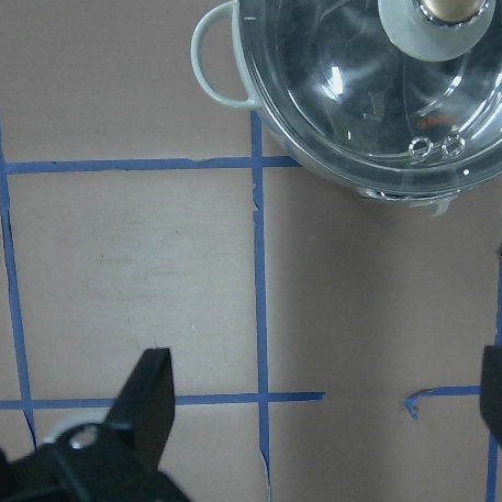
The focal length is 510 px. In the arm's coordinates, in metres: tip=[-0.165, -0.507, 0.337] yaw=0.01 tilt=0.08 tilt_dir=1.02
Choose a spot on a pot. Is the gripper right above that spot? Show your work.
Pot: pixel (341, 90)
Going straight down, the gripper lands at: (295, 229)
Offset right in the image ~ 0.036 m
Offset up in the image ~ 0.119 m
Image right, in the arm's axes = (cos(yaw), sin(yaw)) = (cos(0.01), sin(0.01)) = (1.000, 0.010)
Image up, in the arm's axes = (-sin(yaw), cos(yaw)) = (-0.010, 1.000)
Move = offset right * image right + offset up * image up = 0.036 * (1.000, 0.010) + 0.119 * (-0.010, 1.000) = (0.035, 0.119) m
Target = tip + move = (-0.165, -0.507) + (0.035, 0.119) = (-0.130, -0.388) m
Length of the move = sqrt(0.035**2 + 0.119**2) = 0.124 m
Lined up (within 0.02 m)? 0.124 >= 0.02, so no
